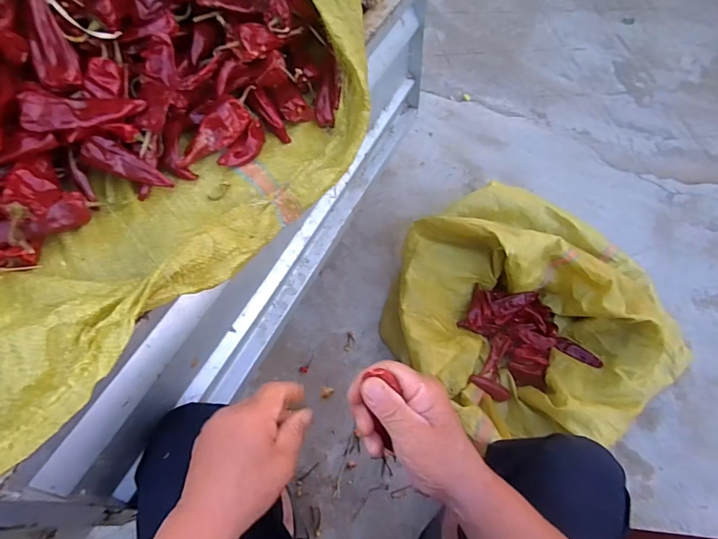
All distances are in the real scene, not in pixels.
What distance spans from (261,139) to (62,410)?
1.096ft

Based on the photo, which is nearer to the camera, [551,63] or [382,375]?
[382,375]

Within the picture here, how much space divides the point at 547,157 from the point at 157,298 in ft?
4.347

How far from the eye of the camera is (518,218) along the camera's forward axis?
1.113 metres

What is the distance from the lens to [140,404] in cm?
44.8

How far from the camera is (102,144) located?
1.317 feet

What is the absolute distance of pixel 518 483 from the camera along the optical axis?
1.727ft

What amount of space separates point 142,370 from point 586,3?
1988 millimetres

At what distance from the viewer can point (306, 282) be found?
0.738 metres

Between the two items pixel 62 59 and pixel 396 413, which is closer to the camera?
pixel 396 413

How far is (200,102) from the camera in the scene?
1.523 ft

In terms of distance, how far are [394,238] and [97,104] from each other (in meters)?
0.848

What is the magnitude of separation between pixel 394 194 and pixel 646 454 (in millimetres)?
873

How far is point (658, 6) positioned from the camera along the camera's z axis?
160.8 centimetres

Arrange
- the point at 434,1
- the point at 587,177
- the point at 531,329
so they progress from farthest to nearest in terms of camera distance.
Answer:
the point at 434,1 → the point at 587,177 → the point at 531,329

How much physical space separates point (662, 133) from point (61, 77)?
1632 mm

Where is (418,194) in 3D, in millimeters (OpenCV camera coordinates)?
(173, -217, 1227)

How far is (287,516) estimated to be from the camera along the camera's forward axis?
736mm

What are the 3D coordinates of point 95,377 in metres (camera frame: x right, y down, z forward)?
(-0.217, 0.089, 0.350)

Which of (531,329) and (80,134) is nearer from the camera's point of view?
(80,134)

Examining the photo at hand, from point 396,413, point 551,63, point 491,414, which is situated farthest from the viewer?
point 551,63

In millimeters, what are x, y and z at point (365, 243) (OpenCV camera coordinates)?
(17, -70, 1153)

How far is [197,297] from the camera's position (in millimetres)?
480
